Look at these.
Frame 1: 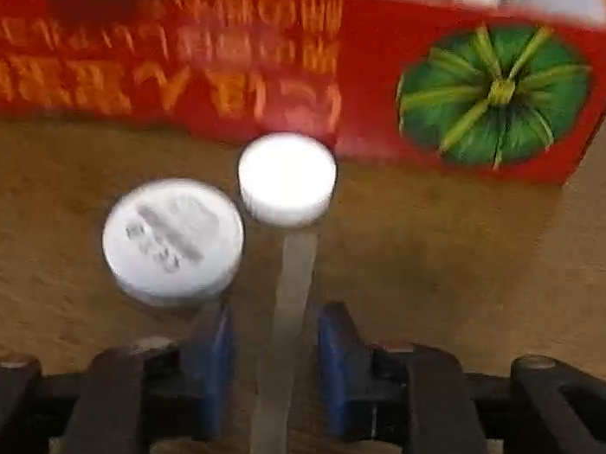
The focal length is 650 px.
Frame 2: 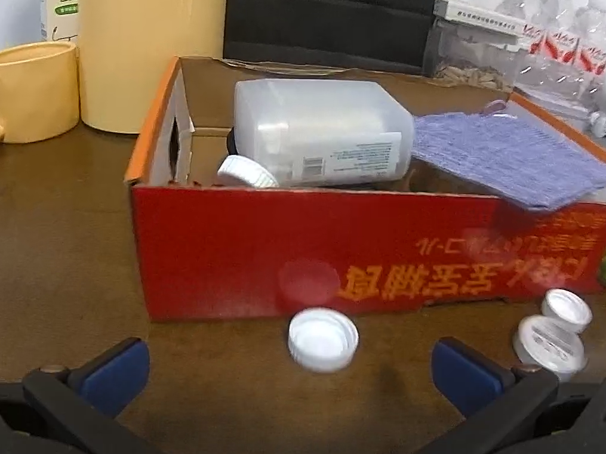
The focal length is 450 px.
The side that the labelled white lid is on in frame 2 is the right.
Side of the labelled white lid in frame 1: left.
